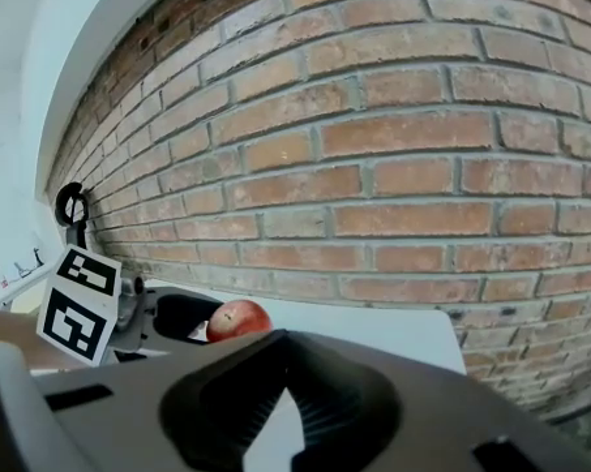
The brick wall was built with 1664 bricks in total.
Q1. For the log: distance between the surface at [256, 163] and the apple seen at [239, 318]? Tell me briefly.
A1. Approximately 22.5 cm.

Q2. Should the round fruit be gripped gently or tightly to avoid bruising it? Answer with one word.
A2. Gently

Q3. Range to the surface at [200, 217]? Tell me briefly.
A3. 38.1 cm from the camera.

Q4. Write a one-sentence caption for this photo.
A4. A red apple sits by a gripper on a white surface in front of a brick wall.

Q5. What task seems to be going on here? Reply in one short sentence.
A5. Someone seems to be using grippers to handle a piece of fruit on a white surface.

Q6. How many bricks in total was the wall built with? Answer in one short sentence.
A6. The wall was built with 1664 bricks in total.

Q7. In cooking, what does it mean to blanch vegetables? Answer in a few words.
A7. Boil briefly, then cool quickly

